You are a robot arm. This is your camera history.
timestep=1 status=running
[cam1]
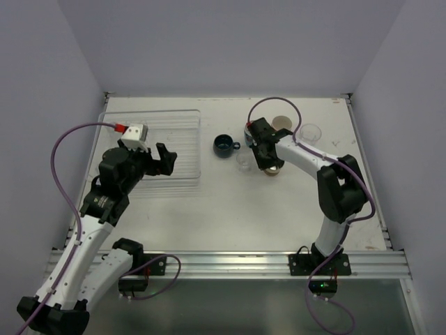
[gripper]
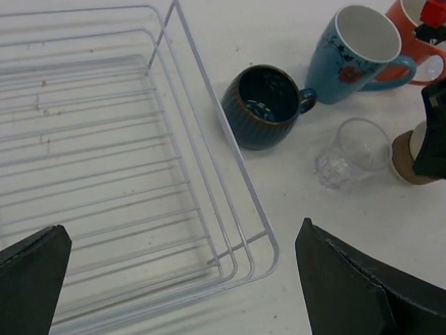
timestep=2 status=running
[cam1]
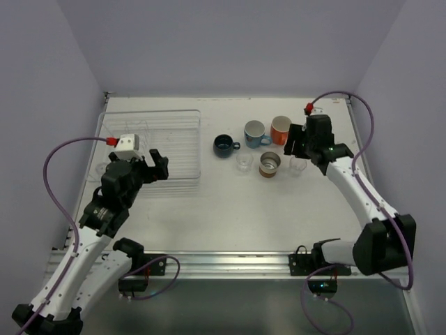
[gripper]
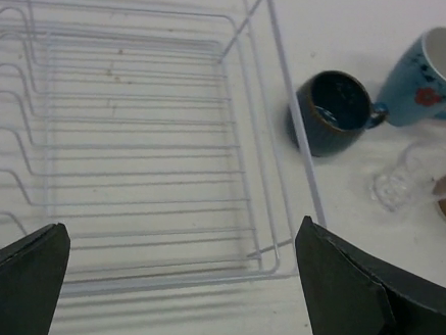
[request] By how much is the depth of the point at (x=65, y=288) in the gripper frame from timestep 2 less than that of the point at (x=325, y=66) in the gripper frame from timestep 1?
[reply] 13.0 cm
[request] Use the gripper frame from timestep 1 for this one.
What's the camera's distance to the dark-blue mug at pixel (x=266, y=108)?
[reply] 48.3 cm
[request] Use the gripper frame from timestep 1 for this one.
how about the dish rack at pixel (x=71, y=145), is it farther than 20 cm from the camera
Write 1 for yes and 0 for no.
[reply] 1
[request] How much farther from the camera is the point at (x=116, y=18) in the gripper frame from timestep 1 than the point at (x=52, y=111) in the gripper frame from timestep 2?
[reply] 9.9 cm
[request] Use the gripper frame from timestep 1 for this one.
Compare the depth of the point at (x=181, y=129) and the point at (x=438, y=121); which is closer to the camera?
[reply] The point at (x=438, y=121)
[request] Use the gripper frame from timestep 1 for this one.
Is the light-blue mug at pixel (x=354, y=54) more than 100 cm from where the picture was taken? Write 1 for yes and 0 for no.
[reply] 0
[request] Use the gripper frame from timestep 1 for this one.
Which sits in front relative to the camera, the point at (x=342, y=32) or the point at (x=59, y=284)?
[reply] The point at (x=59, y=284)
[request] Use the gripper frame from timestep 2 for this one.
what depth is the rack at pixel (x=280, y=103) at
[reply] 48.2 cm
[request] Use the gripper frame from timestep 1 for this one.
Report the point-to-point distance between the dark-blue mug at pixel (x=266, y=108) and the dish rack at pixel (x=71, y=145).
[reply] 22.6 cm
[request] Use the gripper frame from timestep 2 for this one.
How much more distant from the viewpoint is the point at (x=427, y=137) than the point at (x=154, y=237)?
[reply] 14.5 cm
